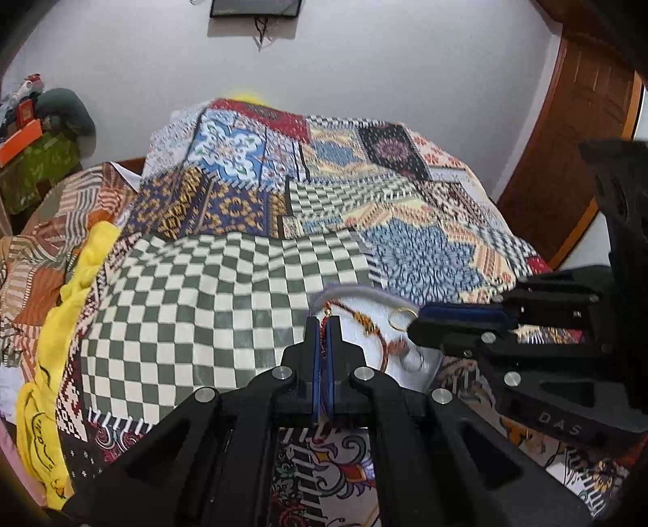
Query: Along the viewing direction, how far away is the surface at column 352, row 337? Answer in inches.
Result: Roughly 6.3in
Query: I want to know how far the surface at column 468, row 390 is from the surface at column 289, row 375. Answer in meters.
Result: Roughly 0.140m
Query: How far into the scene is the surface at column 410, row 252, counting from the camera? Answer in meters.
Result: Roughly 0.239m
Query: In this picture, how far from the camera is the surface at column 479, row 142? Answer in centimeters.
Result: Roughly 143.1cm
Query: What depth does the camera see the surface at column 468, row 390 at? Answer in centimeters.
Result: Roughly 13.8cm
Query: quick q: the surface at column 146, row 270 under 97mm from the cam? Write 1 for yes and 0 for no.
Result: 0
